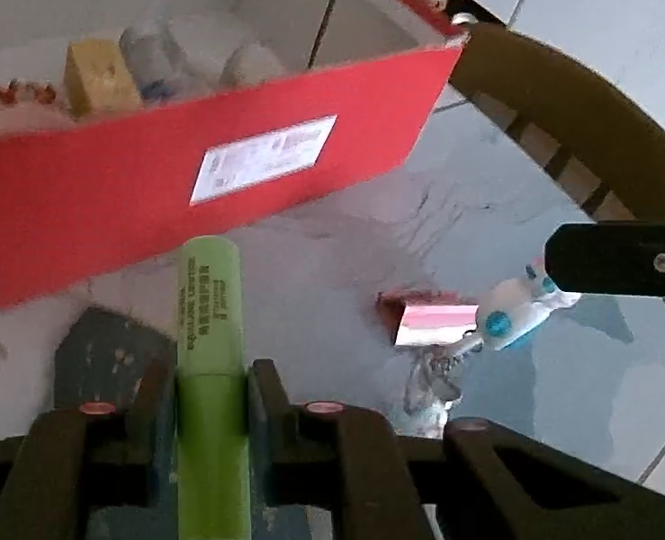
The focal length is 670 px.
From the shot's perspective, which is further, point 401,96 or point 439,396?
point 401,96

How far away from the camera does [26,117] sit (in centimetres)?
33.8

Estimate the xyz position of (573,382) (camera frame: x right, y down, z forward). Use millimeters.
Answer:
(144, 67, 379)

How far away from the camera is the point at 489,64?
0.629 meters

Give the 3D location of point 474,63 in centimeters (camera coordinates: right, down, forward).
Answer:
(14.5, -19.9, 63.3)

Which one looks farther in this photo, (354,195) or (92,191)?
(354,195)

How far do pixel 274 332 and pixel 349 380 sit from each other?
1.75 inches

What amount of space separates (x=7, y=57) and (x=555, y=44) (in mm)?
1962

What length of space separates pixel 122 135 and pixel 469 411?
0.719ft

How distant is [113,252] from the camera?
0.311 meters

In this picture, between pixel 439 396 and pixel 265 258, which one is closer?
pixel 439 396

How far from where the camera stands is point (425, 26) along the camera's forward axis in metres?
0.390

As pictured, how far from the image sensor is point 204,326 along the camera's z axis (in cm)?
14.7

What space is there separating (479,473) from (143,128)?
207mm

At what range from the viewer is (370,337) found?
0.352 m

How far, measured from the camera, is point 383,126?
0.387 m

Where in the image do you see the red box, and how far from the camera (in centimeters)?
(181, 192), 30.5 centimeters

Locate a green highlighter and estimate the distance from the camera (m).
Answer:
(208, 318), 0.148 m

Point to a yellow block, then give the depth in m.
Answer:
[100, 75], 0.366 m

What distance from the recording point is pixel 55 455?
84mm
